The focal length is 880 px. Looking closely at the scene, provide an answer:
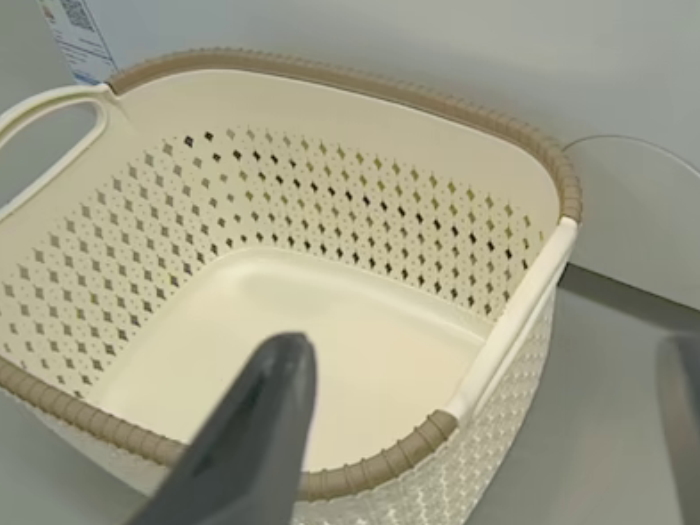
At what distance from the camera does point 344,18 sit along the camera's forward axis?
49.1cm

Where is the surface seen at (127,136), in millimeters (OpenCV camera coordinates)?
(-121, -69, 514)

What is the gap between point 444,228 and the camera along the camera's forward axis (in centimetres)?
51.2

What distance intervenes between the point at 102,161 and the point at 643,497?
341mm

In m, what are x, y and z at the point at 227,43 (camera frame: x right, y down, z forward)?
(-0.072, -0.132, 0.560)

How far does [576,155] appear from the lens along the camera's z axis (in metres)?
0.463

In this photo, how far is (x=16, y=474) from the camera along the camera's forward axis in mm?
517

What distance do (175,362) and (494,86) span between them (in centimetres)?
24.7

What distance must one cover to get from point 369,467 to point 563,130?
0.217 meters

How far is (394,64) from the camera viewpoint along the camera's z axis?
492 mm

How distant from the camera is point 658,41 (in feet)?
1.281

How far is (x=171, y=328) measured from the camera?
0.556 m

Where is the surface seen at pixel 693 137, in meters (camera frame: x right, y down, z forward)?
(0.163, -0.060, 0.414)

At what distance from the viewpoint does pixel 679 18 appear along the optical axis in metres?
0.378

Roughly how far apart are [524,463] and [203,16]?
323mm

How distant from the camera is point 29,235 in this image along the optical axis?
1.544 feet
